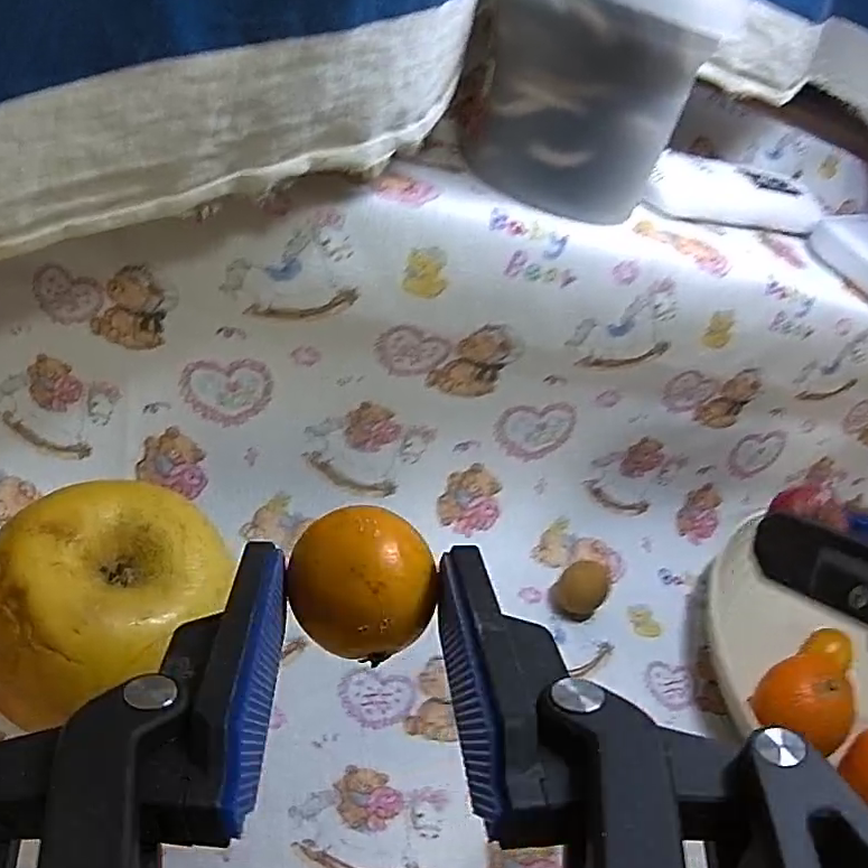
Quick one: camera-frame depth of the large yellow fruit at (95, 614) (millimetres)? 167 millimetres
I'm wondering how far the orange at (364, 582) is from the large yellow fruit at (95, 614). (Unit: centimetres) 9.2 centimetres
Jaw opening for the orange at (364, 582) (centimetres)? 2.7 centimetres
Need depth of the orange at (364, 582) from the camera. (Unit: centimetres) 11.4 centimetres
